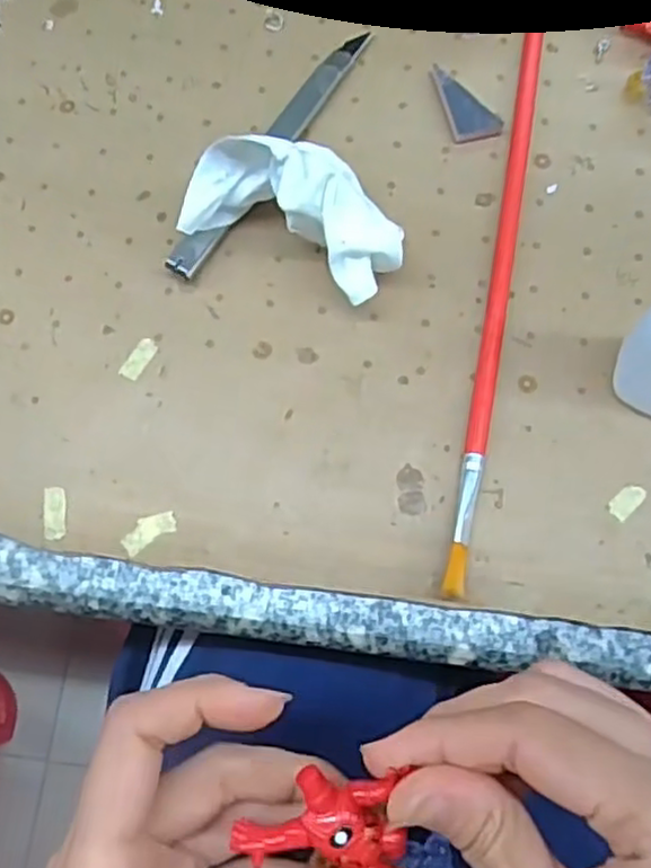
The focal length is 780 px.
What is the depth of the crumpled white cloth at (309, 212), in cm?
28.5
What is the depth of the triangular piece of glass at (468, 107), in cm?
32.6
